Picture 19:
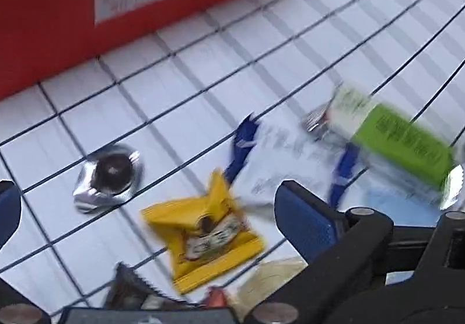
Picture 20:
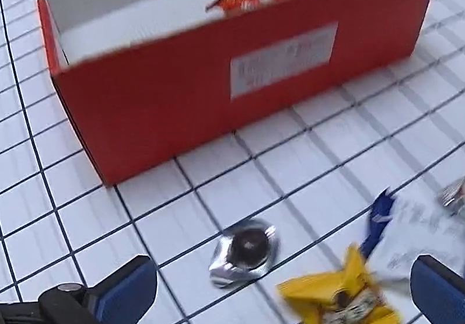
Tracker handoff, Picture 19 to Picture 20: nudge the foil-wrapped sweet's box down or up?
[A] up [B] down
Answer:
[B] down
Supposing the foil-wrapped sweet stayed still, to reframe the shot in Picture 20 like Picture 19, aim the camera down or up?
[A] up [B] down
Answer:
[B] down
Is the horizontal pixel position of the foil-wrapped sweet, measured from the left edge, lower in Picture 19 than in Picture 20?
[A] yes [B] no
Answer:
[A] yes
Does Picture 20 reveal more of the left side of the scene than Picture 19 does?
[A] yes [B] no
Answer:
[A] yes
